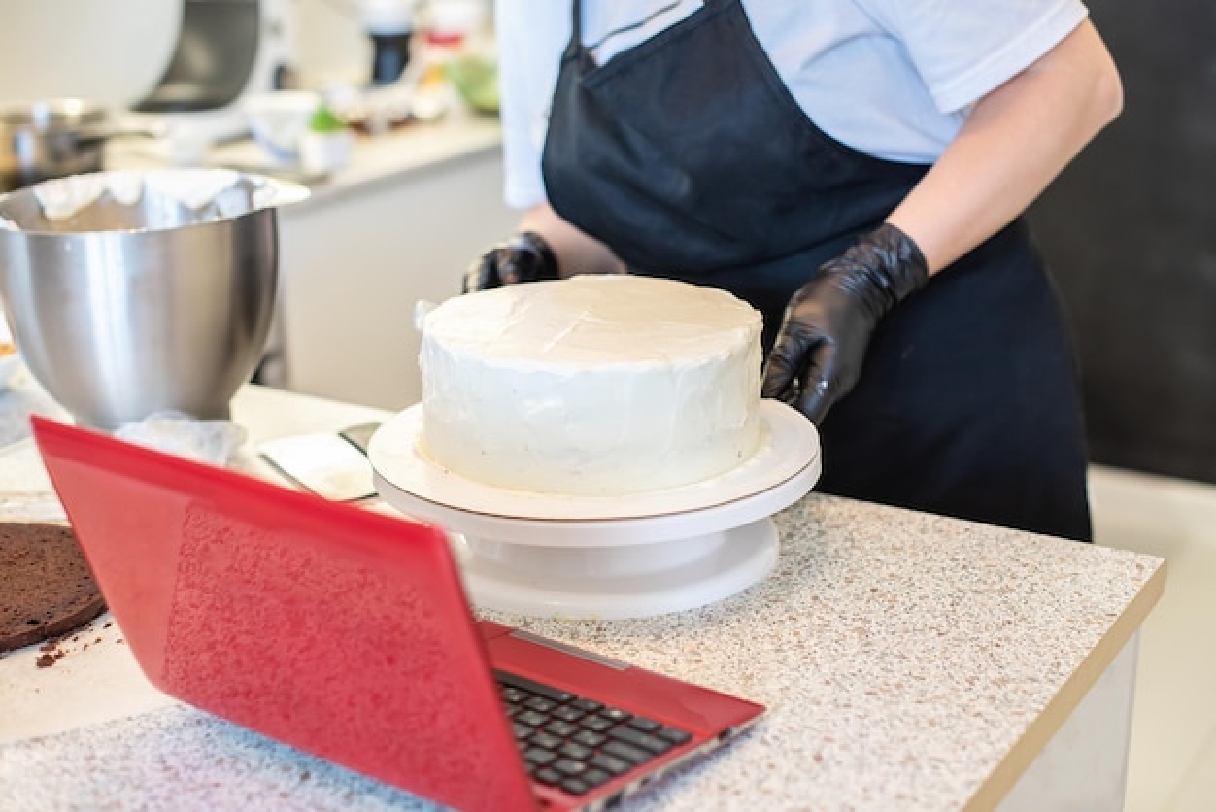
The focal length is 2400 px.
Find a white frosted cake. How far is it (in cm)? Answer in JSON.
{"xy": [591, 385], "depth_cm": 142.6}
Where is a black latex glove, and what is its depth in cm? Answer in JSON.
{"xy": [840, 319], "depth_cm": 172.0}
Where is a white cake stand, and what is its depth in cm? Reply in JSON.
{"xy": [608, 529], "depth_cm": 141.9}
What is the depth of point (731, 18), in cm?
181.8
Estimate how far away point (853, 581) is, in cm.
151.0
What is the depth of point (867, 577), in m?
1.515
